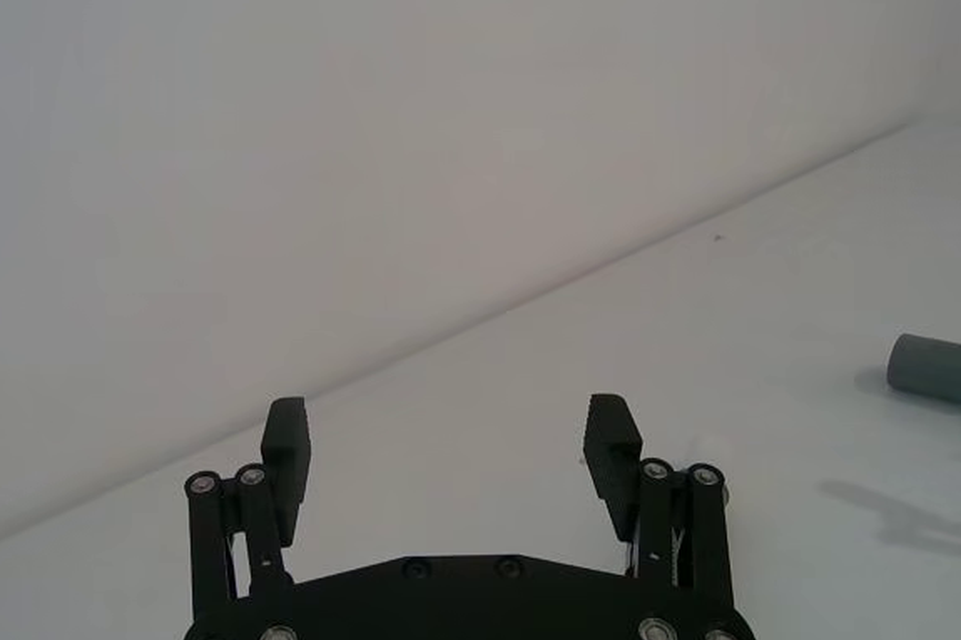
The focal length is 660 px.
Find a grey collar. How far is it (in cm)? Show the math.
Pixel: (926, 368)
Endpoints: (921, 397), (933, 338)
Span in the image = √((933 − 921)² + (397 − 338)²) = 60 px
True span ≈ 3.1 cm
Depth = focal length × true span ÷ span in the image = 660 × 3.1 ÷ 60 = 34.1 cm
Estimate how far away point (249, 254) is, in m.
0.391
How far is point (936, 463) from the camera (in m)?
0.310
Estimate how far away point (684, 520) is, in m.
0.138
